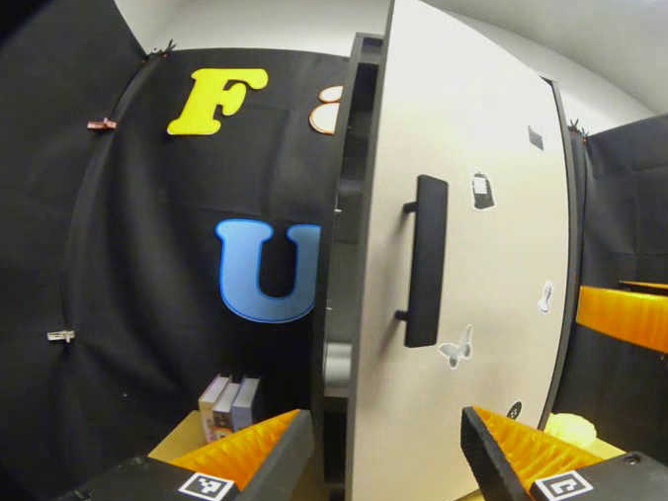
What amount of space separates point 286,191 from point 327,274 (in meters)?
0.542

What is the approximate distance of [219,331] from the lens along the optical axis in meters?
0.801

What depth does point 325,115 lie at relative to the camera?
35.93 inches

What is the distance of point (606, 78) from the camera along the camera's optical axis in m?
1.301

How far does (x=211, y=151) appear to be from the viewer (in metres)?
0.841

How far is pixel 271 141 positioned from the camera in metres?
0.874

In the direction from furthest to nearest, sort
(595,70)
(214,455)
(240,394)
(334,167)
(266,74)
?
1. (595,70)
2. (266,74)
3. (240,394)
4. (334,167)
5. (214,455)

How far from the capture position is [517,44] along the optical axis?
1175 mm

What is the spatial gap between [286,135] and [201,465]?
936 mm

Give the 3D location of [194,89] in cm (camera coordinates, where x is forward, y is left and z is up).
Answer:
(84.0, 48.2, 59.4)

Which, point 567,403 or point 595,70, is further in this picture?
point 595,70

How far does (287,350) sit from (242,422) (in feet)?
1.224

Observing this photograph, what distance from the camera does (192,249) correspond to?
81.5cm

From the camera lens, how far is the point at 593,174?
104.7cm

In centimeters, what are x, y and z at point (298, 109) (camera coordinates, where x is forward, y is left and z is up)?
(89.9, 12.5, 50.0)

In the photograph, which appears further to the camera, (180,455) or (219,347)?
(219,347)

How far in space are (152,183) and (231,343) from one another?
0.564 m

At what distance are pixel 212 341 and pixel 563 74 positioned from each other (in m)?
2.223

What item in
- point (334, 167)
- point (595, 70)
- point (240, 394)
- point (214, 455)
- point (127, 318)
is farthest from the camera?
point (595, 70)

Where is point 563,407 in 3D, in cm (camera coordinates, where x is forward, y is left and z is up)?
(87.8, -90.9, -73.2)

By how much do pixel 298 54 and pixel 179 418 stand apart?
1416 millimetres

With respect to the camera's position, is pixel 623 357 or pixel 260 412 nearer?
pixel 260 412

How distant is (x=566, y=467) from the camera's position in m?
0.058
